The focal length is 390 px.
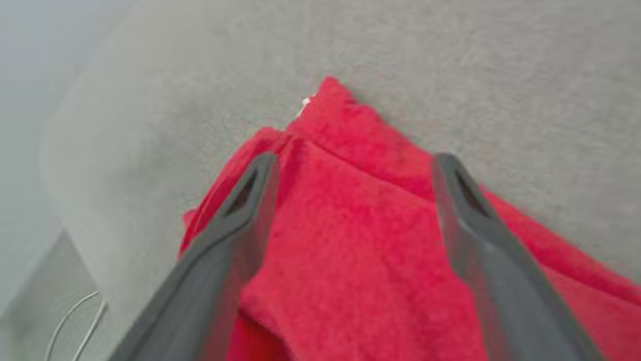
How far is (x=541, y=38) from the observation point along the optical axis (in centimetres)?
18.4

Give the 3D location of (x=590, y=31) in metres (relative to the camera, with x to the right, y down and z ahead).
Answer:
(0.133, -0.073, 0.171)

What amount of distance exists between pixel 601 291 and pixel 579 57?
108 millimetres

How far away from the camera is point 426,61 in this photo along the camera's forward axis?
0.715 feet

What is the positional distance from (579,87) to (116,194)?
0.362m

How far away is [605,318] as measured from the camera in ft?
0.426

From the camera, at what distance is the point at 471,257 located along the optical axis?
7.9 centimetres

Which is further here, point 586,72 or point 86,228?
point 86,228

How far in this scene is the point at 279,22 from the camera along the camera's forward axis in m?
0.315

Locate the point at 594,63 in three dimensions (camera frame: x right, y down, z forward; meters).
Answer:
(0.129, -0.054, 0.166)

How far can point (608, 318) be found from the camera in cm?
12.9

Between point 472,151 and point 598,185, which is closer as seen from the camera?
point 598,185

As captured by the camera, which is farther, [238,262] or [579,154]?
[579,154]

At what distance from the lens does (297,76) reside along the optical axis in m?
0.277

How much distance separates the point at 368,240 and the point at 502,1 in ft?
0.508

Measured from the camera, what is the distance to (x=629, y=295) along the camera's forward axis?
0.131 metres

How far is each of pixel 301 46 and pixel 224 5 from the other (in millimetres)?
148
